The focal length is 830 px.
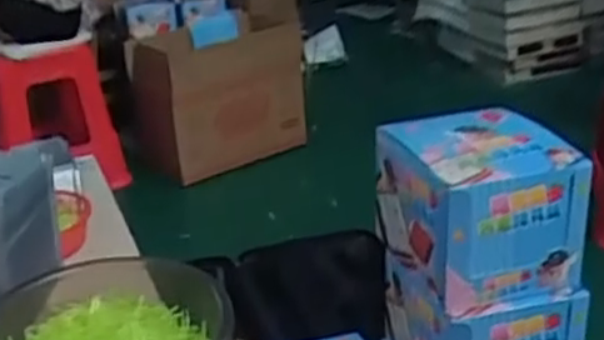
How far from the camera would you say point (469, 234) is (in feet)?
2.578

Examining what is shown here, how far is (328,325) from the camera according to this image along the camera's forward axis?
216.7 centimetres

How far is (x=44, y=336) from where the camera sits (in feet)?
2.402

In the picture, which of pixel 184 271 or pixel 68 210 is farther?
pixel 68 210

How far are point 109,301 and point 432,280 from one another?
1.024 ft

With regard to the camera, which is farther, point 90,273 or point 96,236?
point 96,236

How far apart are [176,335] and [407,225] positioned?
0.910ft

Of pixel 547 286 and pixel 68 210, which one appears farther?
pixel 68 210

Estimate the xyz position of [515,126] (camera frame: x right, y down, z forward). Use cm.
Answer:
(22.7, -4.6, 89.9)

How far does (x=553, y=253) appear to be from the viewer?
0.829m

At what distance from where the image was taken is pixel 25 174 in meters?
0.830

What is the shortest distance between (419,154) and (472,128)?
0.305ft

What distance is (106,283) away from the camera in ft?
2.573

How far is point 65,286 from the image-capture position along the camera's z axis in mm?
771

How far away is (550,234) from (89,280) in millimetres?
446

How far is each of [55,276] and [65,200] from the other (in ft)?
0.909

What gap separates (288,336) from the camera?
2118mm

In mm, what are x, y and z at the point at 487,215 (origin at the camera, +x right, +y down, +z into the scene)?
(172, 43, 786)

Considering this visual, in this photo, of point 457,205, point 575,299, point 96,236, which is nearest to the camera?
point 457,205

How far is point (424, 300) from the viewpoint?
0.861 m

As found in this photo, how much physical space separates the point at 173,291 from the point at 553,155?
0.395m

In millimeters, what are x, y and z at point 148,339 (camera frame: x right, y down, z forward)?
(-136, 150, 729)

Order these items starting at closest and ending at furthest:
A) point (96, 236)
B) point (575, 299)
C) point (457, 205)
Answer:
point (457, 205)
point (575, 299)
point (96, 236)
